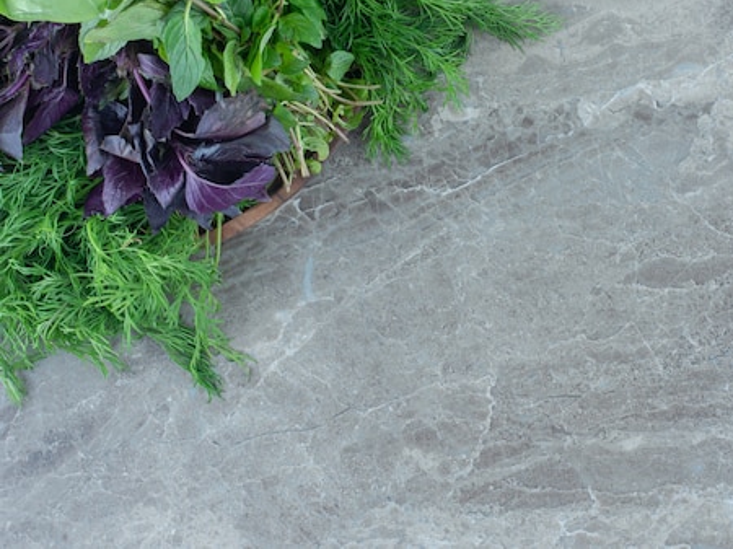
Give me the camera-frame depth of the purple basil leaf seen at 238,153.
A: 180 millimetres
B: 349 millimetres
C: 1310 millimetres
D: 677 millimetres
D
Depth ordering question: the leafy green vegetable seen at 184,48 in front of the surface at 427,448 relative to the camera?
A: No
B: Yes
B
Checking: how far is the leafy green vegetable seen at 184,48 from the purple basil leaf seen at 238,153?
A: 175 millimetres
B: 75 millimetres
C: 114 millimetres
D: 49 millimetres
B
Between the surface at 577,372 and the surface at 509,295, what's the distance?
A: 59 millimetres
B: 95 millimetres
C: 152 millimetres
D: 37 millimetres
A
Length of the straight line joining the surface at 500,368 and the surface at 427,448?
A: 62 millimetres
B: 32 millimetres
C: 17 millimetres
A
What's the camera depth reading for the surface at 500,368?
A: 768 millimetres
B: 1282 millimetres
A
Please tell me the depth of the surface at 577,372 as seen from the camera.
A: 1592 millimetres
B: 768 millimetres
B
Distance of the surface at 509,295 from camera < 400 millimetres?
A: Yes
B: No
B
